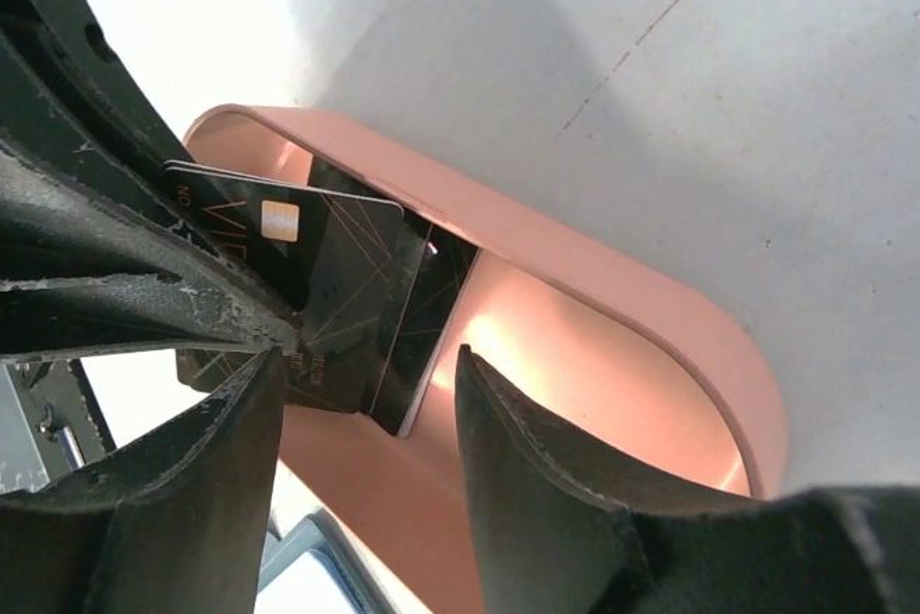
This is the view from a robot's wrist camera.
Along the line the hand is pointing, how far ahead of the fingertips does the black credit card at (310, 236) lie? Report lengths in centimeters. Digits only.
2.2
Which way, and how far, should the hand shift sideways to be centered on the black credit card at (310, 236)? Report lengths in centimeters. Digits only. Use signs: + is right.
-1.4
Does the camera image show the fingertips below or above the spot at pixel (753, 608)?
above
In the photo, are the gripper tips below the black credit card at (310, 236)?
yes
